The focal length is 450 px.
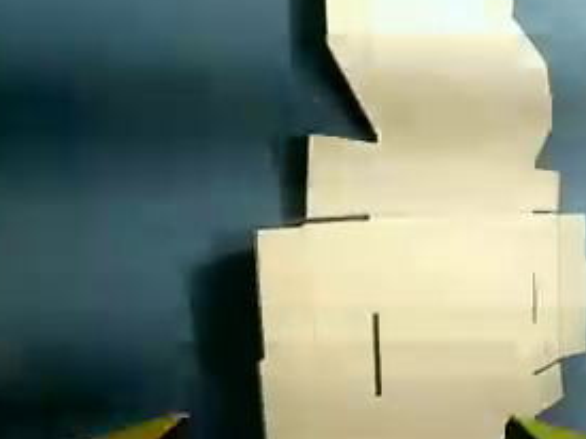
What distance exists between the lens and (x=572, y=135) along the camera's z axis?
0.414 m

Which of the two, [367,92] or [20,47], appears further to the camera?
[367,92]

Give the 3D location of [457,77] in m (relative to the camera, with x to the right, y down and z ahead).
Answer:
(0.104, -0.095, 0.271)

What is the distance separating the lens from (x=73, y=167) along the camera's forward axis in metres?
0.140

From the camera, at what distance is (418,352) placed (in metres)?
0.236

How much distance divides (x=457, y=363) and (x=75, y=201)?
9.17 inches

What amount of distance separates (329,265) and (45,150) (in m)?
0.126

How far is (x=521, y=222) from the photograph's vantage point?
0.317 metres

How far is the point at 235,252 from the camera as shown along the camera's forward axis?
17.5 cm

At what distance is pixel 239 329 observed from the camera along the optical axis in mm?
174

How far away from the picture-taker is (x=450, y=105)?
26.5cm

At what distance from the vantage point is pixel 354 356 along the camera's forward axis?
0.205 meters

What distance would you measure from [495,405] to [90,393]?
0.279 metres

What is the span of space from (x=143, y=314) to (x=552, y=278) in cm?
35.2

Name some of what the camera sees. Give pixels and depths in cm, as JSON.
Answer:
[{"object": "box", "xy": [420, 295], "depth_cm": 23.8}]

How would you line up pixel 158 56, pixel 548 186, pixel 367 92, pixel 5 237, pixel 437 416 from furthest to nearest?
pixel 548 186 > pixel 437 416 > pixel 367 92 > pixel 158 56 > pixel 5 237

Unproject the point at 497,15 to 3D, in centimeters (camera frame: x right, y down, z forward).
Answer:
(16.1, -17.3, 31.7)

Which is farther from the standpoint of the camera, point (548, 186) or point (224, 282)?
point (548, 186)
